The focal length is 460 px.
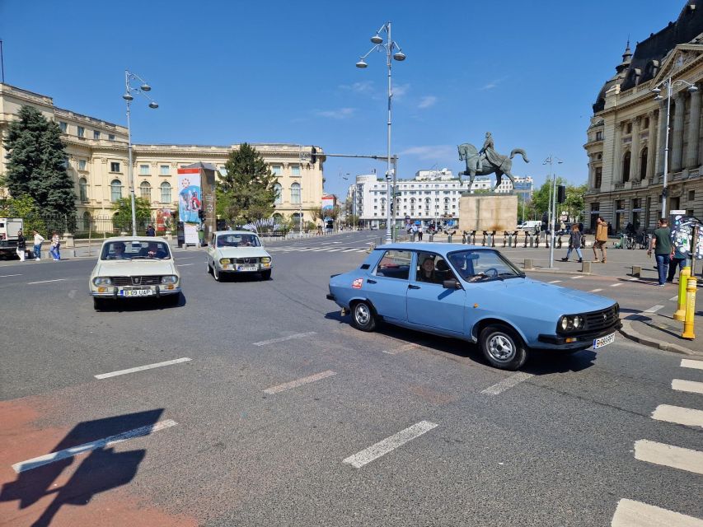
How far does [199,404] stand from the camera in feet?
15.4

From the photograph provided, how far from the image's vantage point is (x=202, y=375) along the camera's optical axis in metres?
5.62

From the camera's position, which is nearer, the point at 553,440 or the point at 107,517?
the point at 107,517

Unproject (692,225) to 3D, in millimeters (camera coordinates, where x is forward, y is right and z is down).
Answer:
(12305, 9213, -1035)

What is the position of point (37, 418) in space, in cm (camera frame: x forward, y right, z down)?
(434, -299, 148)

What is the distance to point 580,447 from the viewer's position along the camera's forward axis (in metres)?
3.79

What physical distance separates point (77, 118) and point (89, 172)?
27.1ft

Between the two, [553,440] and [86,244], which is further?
[86,244]

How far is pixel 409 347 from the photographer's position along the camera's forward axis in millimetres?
6953

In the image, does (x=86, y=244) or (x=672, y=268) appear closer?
(x=672, y=268)

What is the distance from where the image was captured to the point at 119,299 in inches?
431

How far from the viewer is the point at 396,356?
6.44 m

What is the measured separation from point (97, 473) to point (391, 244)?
17.9 ft

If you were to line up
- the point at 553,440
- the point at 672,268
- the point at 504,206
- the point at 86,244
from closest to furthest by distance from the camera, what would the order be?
the point at 553,440 < the point at 672,268 < the point at 504,206 < the point at 86,244

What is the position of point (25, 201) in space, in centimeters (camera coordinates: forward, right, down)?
(3953, -2824, -540)

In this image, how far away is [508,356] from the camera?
578 centimetres

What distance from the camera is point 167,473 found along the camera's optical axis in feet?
11.1

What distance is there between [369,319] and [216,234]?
970cm

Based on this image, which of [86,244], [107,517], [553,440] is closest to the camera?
[107,517]

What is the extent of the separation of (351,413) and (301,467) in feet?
3.53

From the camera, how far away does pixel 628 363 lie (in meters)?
6.26

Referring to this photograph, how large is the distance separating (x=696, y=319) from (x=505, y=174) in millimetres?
28266

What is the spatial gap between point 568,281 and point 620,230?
51.9 metres
